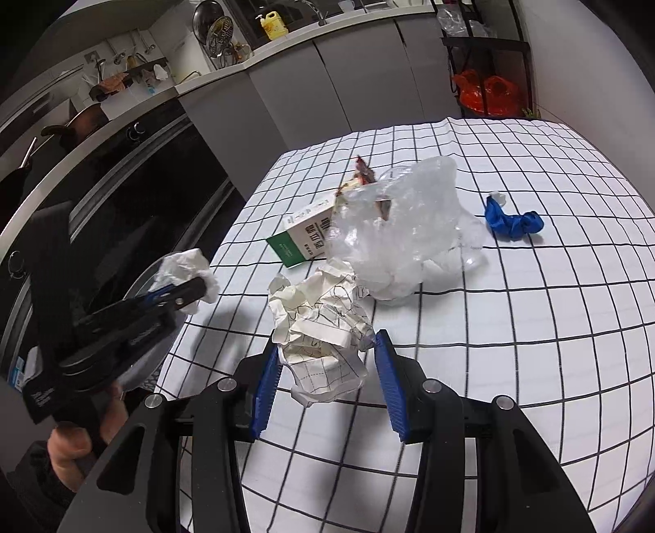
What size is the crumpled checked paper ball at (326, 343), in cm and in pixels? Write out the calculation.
Actual span ≈ 5.8 cm
Endpoints: (306, 278), (342, 395)
Span in pixels = √((342 - 306)² + (395 - 278)²) = 122 px
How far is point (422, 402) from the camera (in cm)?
6.9
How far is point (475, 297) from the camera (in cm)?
17.8
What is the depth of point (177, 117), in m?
0.563
